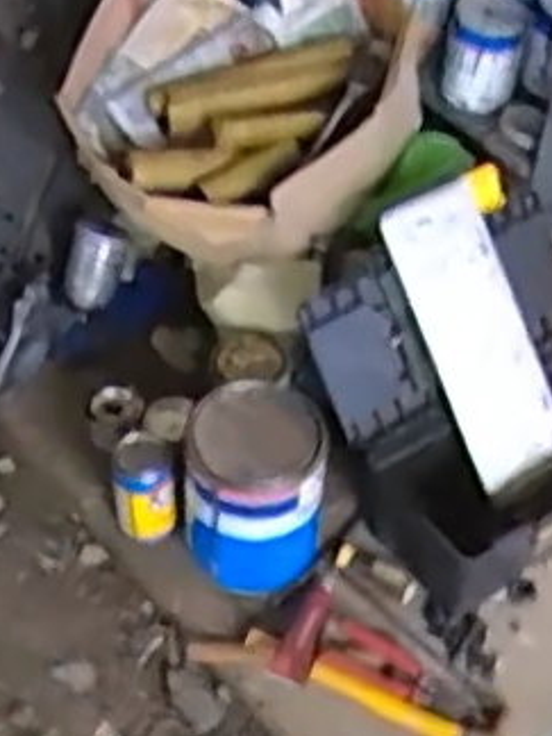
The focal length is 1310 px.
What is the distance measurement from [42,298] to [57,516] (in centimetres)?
36.7

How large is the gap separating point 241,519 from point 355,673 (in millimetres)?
235

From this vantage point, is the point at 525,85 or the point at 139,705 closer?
the point at 139,705

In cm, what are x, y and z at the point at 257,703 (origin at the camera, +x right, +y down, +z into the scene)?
(-2.2, 40.2, 155.8)

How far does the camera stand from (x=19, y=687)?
1.621 m

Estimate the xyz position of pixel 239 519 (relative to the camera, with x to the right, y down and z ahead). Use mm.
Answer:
(-43, 179, 1548)

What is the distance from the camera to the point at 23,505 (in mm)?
1856

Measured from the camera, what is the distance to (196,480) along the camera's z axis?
4.971 ft

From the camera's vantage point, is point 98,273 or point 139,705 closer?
point 139,705

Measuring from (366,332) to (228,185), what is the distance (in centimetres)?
26.7

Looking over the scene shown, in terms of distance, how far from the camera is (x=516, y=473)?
1631mm

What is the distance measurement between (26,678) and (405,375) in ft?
1.970

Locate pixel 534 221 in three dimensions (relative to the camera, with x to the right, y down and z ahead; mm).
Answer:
(350, -197, 1759)

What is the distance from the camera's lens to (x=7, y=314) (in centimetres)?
190.8

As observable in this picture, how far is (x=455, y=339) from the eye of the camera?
165.4cm

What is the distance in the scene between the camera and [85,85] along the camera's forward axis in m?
1.890

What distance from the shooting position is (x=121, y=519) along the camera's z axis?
5.567ft

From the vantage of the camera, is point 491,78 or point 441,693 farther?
point 491,78

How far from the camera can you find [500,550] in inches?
61.89

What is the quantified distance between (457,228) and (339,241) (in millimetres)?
168

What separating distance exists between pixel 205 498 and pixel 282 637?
0.195m
